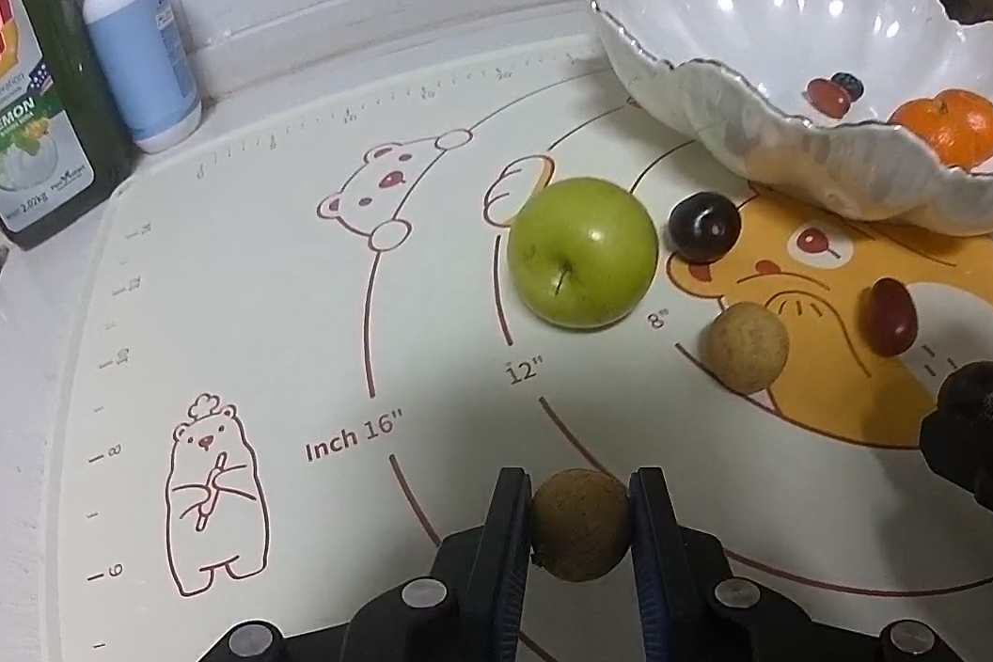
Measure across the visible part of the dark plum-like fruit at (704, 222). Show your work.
Actual size ≈ 2.7 cm
Opposite edges: (704, 192), (704, 264)
Size in pixels = 264 - 192 = 72 px
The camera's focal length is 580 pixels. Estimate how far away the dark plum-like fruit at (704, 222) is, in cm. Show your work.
Distance from the camera = focal length × actual size / size in pixels = 580 × 2.7 / 72 = 21.8 cm
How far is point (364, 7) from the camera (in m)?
0.366
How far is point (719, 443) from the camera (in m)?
0.168
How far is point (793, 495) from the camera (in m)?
0.156
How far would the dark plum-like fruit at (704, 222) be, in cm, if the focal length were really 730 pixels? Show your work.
Distance from the camera = focal length × actual size / size in pixels = 730 × 2.7 / 72 = 27.4 cm
